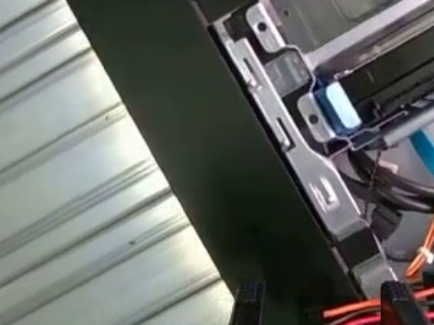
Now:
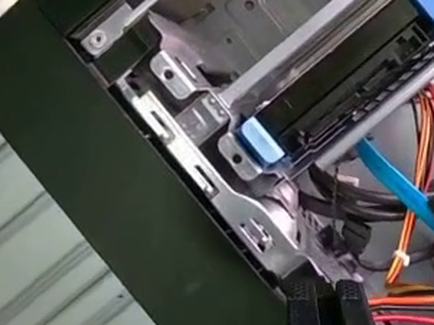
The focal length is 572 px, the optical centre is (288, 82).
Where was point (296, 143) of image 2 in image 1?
[371, 115]
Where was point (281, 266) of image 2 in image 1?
[341, 229]
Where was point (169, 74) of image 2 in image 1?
[262, 26]
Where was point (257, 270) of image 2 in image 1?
[321, 229]
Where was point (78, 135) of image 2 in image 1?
[171, 67]
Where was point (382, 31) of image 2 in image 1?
out of view
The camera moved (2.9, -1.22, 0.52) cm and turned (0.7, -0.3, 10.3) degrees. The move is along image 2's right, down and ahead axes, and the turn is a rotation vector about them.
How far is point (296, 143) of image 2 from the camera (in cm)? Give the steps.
Same point in image 1: (371, 115)
Lens distortion: small
Without the rotation = (371, 115) rotated by (-0.7, 0.3, -10.3) degrees = (379, 106)
Shift in x = 379 − 296 = 83 px
Pixels from centre = 379 − 288 = 91 px
Depth = (focal length × move right − pixels from centre × move ahead) / shift = (572 × 2.9 − 91 × 0.52) / 83 = (1658.8 − 47.32) / 83 = 1611.48 / 83 = 19.4 cm
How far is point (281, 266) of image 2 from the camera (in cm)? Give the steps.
Same point in image 1: (341, 229)
Lens distortion: small
Without the rotation = (341, 229) rotated by (-0.7, 0.3, -10.3) degrees = (370, 224)
Shift in x = 370 − 281 = 89 px
Pixels from centre = 370 − 288 = 82 px
Depth = (focal length × move right − pixels from centre × move ahead) / shift = (572 × 2.9 − 82 × 0.52) / 89 = (1658.8 − 42.64) / 89 = 1616.16 / 89 = 18.2 cm
